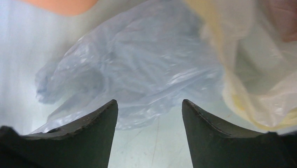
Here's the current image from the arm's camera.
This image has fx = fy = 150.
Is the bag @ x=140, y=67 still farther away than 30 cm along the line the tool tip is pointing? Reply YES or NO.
NO
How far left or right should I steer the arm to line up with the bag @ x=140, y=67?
Taken left-right from the claw, the bag @ x=140, y=67 is located 1.8 cm to the left.
